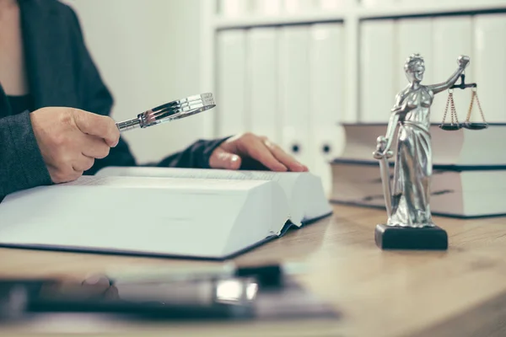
The distance from the camera to the binder on shelf at (326, 96) is 157 centimeters.
The range from the camera to the magnifying glass is 86 centimeters.
Tip to tip, the lady justice statue measures about 19 centimeters.
